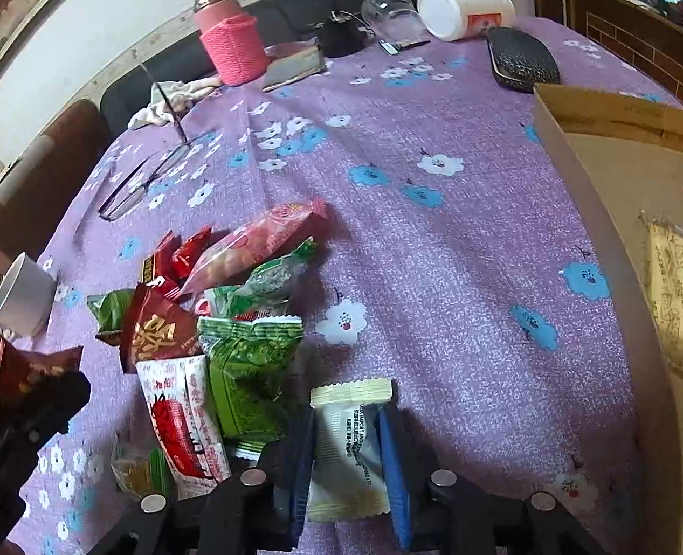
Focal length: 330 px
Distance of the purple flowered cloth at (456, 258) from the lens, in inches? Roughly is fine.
6
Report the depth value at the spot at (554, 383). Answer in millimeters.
107
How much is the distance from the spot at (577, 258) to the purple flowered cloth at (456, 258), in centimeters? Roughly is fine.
6
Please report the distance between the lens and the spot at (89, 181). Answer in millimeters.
444
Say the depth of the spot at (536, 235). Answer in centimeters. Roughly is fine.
15
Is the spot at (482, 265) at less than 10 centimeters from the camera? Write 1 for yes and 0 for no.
0
